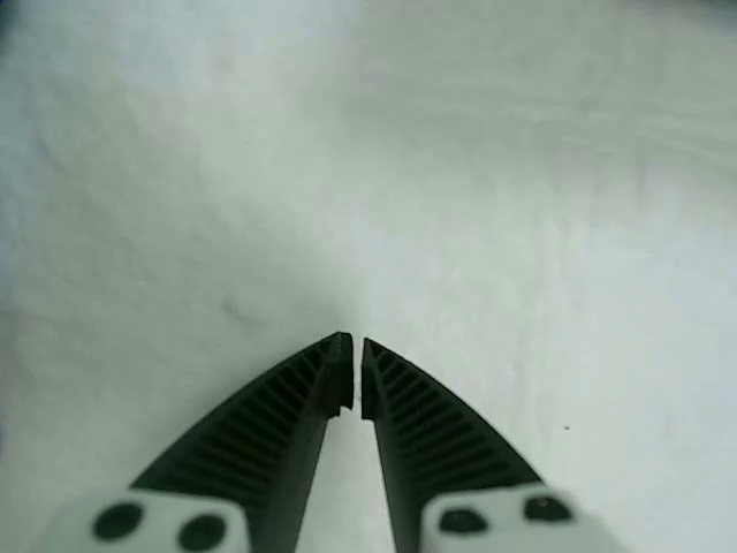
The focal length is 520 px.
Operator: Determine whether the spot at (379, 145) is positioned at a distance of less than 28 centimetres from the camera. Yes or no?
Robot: yes
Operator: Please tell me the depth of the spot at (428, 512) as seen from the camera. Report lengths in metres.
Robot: about 0.075 metres
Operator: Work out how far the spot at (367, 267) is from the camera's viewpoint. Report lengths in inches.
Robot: about 5.2 inches
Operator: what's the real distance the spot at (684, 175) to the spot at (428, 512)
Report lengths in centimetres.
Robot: about 11.3 centimetres
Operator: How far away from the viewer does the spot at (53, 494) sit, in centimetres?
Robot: about 12.8 centimetres
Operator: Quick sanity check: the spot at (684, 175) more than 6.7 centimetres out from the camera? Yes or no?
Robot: yes
